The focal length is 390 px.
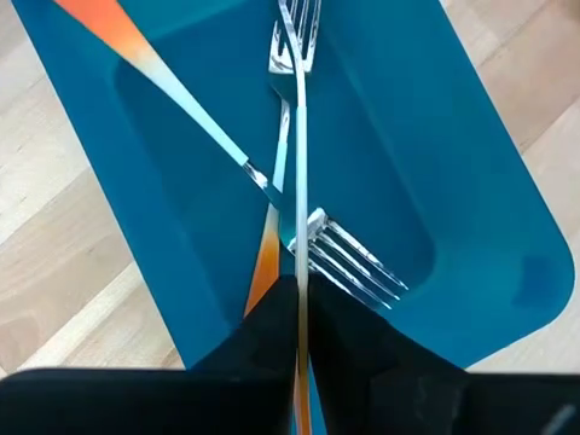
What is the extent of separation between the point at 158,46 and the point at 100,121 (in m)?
0.067

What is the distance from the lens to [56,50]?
0.399ft

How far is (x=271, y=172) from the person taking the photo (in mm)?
187

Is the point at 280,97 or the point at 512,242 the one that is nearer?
the point at 512,242

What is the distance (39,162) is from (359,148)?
0.154 meters

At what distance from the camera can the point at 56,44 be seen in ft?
0.401

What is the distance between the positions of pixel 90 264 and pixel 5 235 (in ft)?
0.135

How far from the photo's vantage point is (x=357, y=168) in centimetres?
19.4

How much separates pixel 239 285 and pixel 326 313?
4.20 inches

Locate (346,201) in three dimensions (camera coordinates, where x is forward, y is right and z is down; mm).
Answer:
(192, 27, -8)

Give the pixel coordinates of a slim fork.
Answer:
[297,181]

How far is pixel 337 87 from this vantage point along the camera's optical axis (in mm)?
196

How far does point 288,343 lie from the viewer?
6.6 centimetres

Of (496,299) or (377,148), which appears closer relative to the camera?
(496,299)

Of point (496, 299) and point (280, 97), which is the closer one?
point (496, 299)

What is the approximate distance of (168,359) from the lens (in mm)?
176

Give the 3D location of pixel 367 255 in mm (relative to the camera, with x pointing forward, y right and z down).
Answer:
(191, 37, 18)

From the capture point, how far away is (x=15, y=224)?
17.2 centimetres
